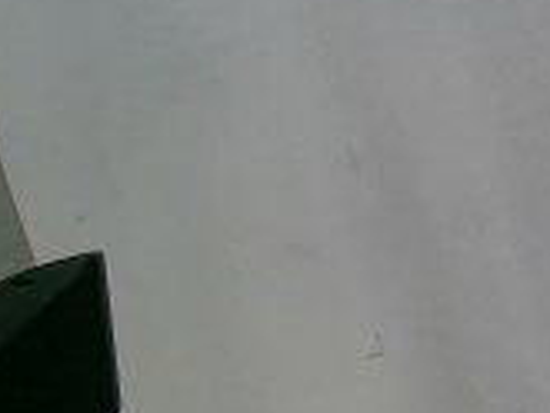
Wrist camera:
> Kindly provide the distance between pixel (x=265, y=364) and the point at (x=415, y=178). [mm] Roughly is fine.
80 millimeters
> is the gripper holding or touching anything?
nothing that can be seen
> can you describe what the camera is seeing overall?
most of the view is a plain, pale grey surface that looks a bit blurry and dim. a dark, angular shape pokes in at the bottom left corner, with a small sliver of a darker grey area at the left edge.
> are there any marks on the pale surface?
it's mostly plain, with a small thin, curved dark mark toward the lower right and a few faint smudges.
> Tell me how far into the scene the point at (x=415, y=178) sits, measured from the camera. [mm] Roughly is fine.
235 millimeters
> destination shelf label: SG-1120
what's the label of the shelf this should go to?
SG-1120
